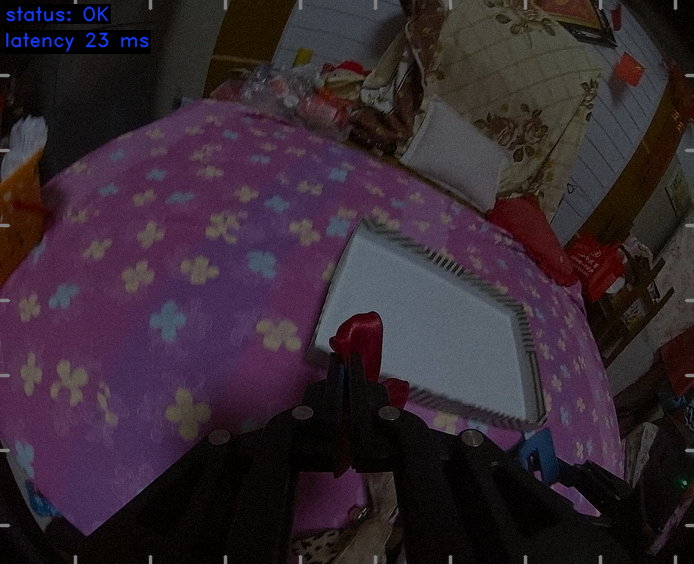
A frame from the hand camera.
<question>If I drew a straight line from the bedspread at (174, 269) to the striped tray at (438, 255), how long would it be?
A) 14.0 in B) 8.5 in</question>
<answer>A)</answer>
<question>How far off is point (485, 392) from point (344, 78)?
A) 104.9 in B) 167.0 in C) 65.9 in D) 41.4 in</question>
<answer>D)</answer>
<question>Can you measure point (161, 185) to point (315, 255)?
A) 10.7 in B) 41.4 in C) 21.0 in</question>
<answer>A)</answer>
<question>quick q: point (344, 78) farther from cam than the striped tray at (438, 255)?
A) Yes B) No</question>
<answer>A)</answer>
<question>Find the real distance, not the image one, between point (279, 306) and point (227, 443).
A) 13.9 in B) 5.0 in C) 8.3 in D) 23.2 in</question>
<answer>C)</answer>
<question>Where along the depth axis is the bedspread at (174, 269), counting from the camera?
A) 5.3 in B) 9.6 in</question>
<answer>B)</answer>
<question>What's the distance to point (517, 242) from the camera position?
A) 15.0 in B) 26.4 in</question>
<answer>B)</answer>
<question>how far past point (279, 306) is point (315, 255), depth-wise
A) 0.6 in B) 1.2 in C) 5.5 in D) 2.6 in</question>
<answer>D)</answer>
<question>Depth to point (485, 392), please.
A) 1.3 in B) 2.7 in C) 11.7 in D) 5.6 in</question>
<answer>C)</answer>
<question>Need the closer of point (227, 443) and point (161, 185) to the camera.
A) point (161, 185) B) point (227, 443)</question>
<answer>B)</answer>
